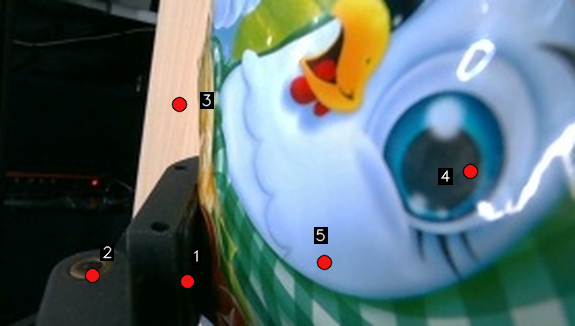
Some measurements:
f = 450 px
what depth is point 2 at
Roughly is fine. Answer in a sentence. The z-distance from the camera to point 2 is 8 cm.
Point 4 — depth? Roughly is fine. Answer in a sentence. Point 4 has a depth from the camera of 5 cm.
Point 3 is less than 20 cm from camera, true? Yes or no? No
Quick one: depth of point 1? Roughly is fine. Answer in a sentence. The depth at point 1 is 9 cm.
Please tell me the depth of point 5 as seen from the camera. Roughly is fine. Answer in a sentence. The estimated depth of point 5 from the camera is 6 cm.
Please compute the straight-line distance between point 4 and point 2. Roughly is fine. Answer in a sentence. Point 2 lies at a distance from point 4 of about 7 cm.
